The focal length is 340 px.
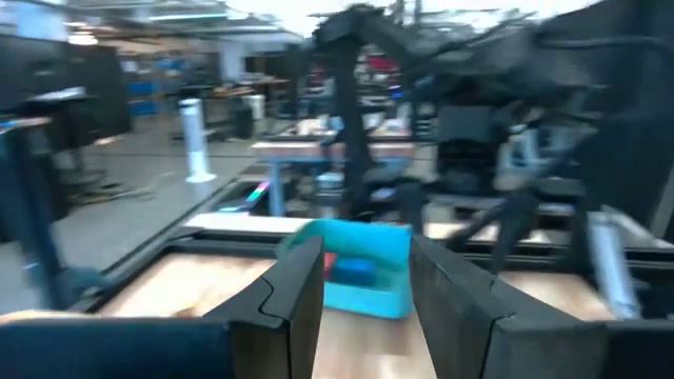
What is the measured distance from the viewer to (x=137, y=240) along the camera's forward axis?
2589 mm

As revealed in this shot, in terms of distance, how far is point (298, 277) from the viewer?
2.95 inches

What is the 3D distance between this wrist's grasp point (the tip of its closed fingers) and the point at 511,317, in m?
0.054

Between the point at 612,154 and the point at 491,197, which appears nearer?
the point at 491,197

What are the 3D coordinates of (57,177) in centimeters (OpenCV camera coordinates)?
(-254.0, -13.6, 304.5)

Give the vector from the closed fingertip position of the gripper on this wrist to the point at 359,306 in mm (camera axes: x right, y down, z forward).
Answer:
(18, 135, 351)

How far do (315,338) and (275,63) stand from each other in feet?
18.485

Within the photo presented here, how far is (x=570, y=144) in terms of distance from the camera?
1.667 ft

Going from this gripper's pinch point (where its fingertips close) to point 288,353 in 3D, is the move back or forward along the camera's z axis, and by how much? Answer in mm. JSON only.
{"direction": "back", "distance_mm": 51}

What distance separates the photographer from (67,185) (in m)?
3.600

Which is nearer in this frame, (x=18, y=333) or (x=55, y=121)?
(x=18, y=333)

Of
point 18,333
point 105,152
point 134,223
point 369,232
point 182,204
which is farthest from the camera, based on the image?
point 105,152

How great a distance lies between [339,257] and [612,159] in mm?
440

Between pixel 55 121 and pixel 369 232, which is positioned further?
pixel 55 121

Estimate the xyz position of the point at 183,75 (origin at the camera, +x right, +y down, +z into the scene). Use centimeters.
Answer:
(-228.9, -172.8, 500.3)

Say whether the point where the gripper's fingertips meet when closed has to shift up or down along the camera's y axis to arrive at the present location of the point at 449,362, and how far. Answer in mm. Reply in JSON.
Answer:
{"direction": "down", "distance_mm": 20}

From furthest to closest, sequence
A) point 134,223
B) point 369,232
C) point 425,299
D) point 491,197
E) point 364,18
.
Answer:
point 134,223 > point 369,232 > point 364,18 > point 491,197 > point 425,299

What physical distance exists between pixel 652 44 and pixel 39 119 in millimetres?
4287

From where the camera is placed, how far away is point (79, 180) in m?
3.747

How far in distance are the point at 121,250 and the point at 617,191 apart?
2.811 metres

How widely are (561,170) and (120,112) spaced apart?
5.249 meters

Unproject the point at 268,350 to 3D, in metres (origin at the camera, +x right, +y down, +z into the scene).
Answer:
(-0.010, 0.021, 0.046)

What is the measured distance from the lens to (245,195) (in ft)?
6.150

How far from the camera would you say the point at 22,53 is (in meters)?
3.279

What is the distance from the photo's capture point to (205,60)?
16.528 feet

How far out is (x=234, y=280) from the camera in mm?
561

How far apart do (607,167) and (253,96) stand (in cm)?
533.1
